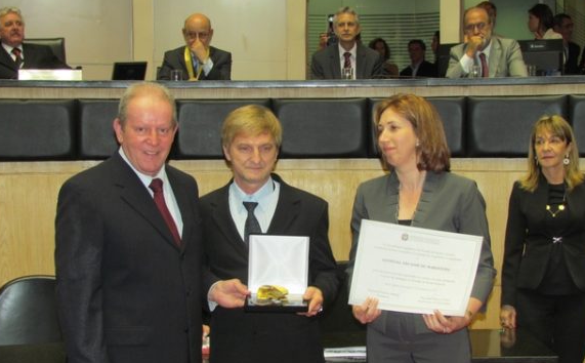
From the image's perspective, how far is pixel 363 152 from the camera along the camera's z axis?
15.4ft

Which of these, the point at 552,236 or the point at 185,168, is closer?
the point at 552,236

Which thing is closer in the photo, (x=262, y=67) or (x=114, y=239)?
(x=114, y=239)

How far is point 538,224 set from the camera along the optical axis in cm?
369

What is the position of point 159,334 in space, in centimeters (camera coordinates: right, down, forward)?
(-37, 42, 229)

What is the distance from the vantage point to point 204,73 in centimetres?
619

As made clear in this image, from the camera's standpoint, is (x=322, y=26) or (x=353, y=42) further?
(x=322, y=26)

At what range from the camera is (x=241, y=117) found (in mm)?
2628

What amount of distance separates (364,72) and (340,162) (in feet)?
5.69

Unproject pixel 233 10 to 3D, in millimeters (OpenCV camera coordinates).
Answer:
(-683, -1960, 9642)

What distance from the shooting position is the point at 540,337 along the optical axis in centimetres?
371

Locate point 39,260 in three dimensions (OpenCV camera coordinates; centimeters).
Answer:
(-138, 43, 454)

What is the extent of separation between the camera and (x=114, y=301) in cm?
225

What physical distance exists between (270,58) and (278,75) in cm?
23

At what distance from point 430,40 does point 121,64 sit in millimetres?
10341

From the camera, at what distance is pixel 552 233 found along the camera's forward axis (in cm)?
370

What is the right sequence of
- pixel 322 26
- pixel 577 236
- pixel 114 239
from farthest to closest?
pixel 322 26 > pixel 577 236 > pixel 114 239

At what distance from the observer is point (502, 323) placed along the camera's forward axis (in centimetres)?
377

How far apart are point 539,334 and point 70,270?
2.31 meters

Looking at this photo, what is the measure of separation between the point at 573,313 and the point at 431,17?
38.8 ft

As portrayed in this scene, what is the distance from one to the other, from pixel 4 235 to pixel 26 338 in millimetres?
1289

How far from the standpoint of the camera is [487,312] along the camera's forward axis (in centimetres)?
458

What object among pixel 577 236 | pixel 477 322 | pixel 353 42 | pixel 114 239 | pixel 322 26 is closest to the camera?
pixel 114 239
